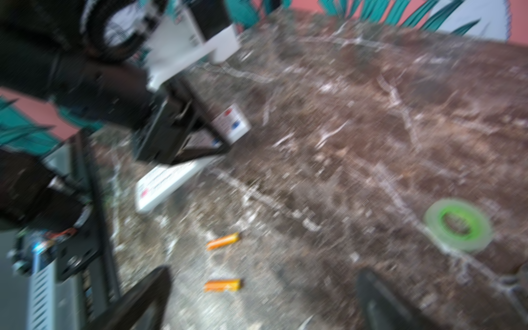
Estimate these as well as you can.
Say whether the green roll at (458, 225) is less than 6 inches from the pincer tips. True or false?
False
